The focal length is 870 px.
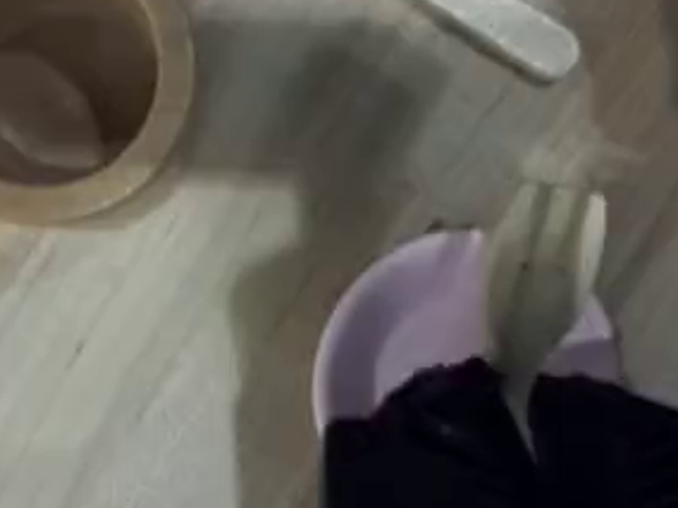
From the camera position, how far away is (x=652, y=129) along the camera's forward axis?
0.238 meters

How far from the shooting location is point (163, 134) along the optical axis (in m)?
0.162

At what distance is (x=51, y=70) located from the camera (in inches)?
8.01

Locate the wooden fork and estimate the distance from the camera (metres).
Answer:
(543, 270), 0.196 metres

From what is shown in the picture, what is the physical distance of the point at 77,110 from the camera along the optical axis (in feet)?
0.677

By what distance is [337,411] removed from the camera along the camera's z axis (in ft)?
0.706

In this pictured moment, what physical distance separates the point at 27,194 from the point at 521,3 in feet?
0.440

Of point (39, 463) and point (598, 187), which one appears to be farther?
point (598, 187)

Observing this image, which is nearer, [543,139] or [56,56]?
[56,56]

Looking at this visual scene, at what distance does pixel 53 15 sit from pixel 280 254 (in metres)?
0.076

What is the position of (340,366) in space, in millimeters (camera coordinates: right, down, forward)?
(0, 28, 216)

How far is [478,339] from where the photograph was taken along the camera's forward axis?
201 millimetres

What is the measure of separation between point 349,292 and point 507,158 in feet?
0.184

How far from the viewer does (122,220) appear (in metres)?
0.217

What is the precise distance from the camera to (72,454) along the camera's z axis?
215 mm

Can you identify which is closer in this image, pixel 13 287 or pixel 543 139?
pixel 13 287

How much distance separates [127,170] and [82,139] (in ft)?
0.171

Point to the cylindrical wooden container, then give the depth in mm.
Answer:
[32,53], 199 mm

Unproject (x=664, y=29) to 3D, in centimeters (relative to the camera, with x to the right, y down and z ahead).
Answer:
(8.6, -5.9, 23.8)
